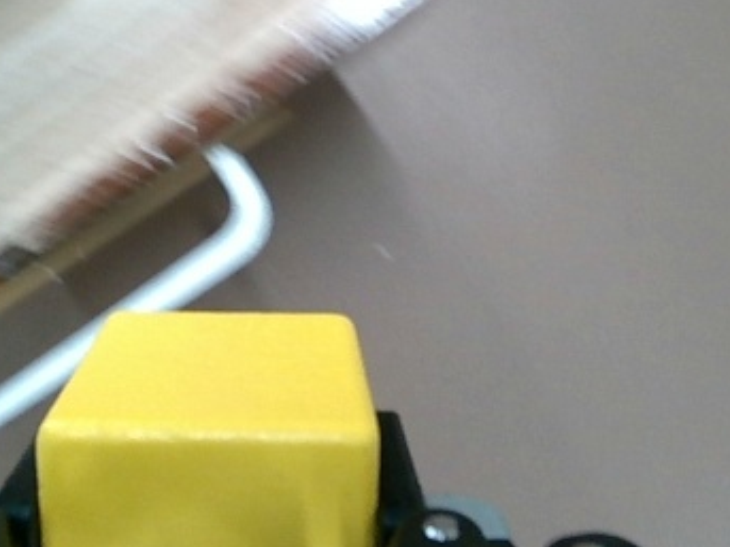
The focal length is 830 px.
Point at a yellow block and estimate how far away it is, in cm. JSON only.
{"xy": [209, 441], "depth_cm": 12.1}
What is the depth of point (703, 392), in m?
0.40
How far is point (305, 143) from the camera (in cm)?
41.2
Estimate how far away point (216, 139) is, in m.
0.23
